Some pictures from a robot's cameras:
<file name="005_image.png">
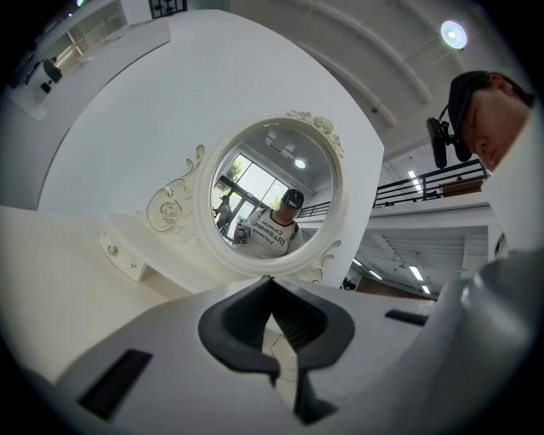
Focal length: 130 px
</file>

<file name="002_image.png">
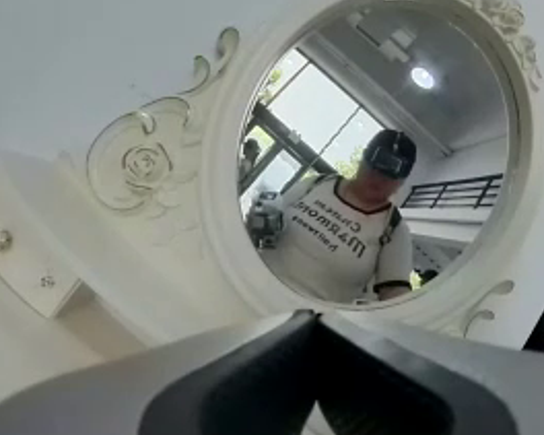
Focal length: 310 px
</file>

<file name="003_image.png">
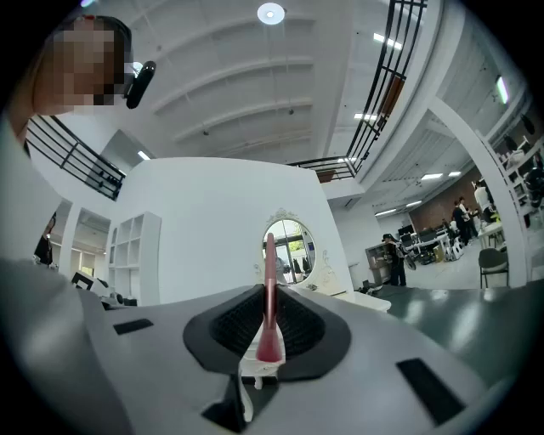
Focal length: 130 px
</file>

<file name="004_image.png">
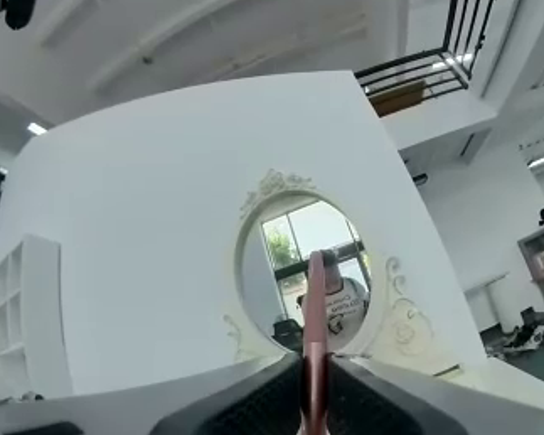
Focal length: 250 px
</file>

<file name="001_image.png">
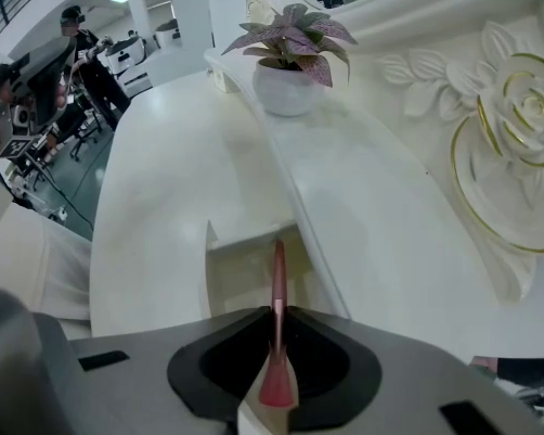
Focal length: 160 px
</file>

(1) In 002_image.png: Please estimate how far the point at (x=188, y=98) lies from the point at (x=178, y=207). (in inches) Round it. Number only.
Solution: 6
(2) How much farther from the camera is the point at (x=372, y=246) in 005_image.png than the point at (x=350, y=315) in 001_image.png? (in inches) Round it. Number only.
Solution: 126
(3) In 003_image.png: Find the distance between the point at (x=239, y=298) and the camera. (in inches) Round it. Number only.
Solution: 3
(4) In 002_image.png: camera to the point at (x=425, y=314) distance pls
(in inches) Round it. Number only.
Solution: 17
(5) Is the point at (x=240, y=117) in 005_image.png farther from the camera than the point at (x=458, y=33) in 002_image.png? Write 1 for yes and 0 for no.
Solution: 0
